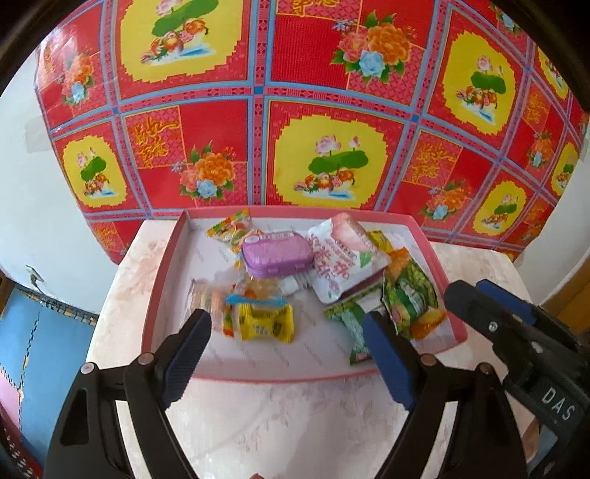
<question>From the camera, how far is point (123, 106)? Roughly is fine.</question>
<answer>6 inches.</answer>
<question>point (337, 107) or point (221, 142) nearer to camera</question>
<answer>Point (337, 107).</answer>
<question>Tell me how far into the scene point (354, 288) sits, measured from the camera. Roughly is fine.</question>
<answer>7 inches.</answer>
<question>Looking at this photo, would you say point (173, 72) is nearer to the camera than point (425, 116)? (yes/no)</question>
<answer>Yes.</answer>
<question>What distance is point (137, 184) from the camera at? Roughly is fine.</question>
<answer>9 inches.</answer>
